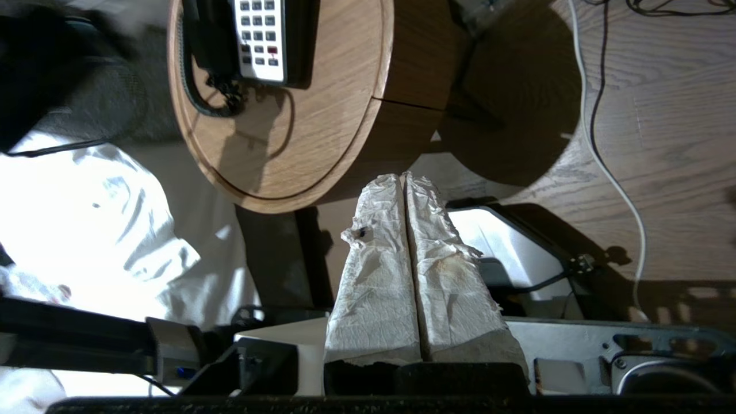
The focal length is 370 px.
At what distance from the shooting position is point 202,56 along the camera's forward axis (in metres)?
0.44

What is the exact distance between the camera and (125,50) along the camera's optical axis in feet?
2.62

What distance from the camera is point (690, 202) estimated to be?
687 mm

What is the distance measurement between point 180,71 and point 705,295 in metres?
1.03

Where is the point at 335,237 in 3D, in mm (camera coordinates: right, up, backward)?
(-104, -87, -1237)

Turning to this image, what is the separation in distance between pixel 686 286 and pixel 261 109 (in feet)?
2.80

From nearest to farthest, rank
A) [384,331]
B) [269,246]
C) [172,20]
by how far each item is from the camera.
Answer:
1. [384,331]
2. [172,20]
3. [269,246]

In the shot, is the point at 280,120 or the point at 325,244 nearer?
the point at 280,120

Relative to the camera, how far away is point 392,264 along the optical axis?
0.293ft

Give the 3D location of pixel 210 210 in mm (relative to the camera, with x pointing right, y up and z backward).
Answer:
(-399, 1, -939)

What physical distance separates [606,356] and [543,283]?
234 mm

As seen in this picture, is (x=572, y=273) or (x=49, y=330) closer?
(x=49, y=330)

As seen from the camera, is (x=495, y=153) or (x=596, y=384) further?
(x=495, y=153)

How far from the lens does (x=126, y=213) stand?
77.2 cm

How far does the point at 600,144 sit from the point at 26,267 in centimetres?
115.2

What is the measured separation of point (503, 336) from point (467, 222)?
0.67 m

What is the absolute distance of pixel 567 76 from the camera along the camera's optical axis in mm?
760

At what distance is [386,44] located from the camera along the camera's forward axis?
362 millimetres

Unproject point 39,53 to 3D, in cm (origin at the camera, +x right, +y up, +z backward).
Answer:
(-60.9, 29.6, -68.2)

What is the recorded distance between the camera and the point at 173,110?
85.9 cm

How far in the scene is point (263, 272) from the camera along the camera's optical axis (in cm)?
103.8

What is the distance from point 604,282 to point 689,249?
16.4 centimetres

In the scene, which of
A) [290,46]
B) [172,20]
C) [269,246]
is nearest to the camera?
[290,46]
